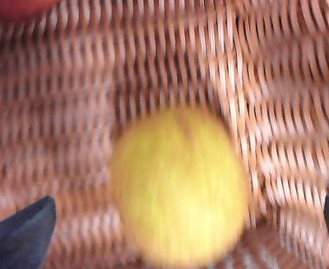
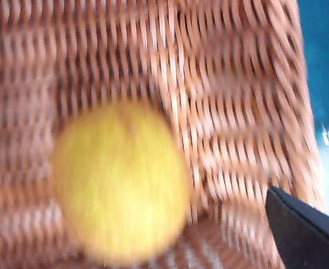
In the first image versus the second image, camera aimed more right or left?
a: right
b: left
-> b
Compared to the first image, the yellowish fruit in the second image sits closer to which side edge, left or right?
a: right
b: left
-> b
